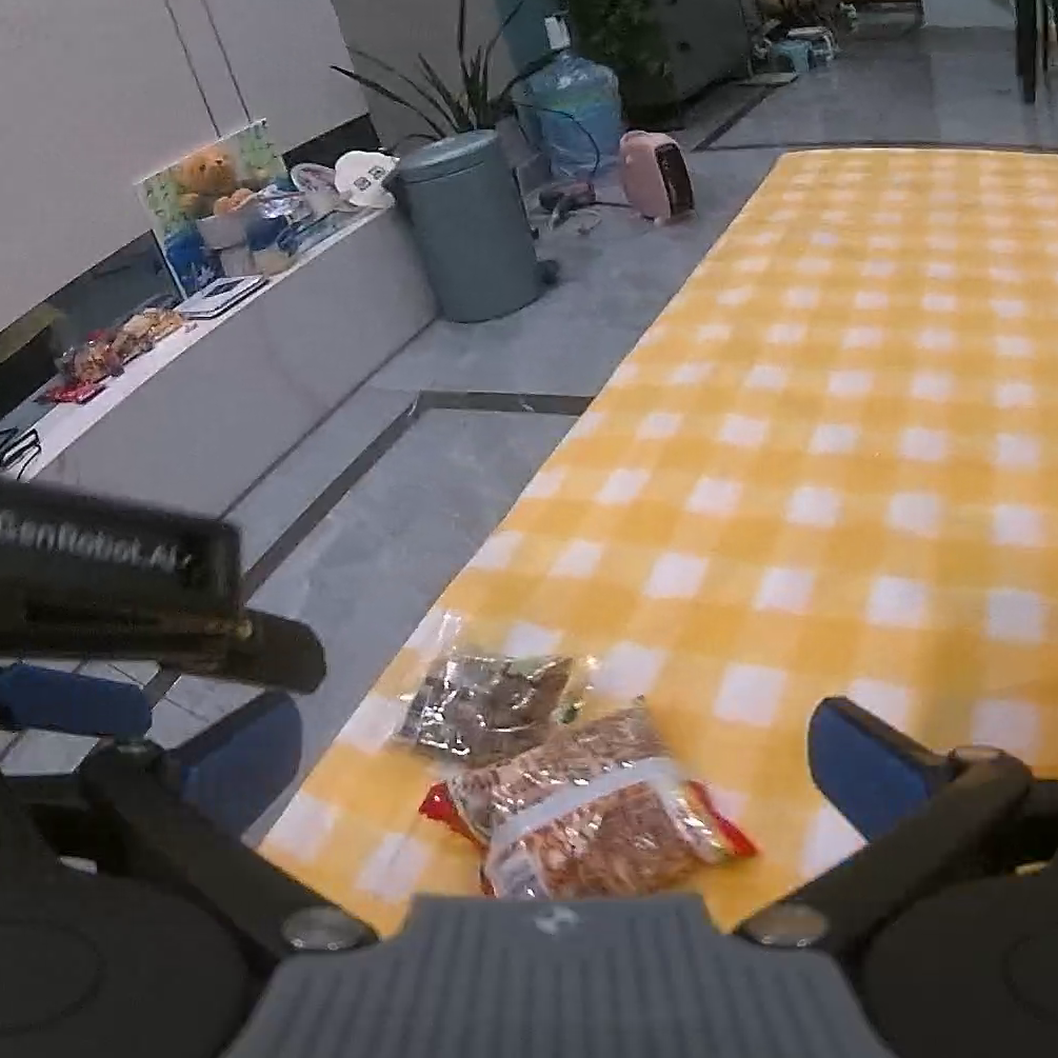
Q1. Report the depth value at the grey bin.
A) 5 ft
B) 9 ft
C) 15 ft
A1. A) 5 ft

Q2. check: width of the grey bin < 0.6 ft?
A) Yes
B) No
A2. B) No

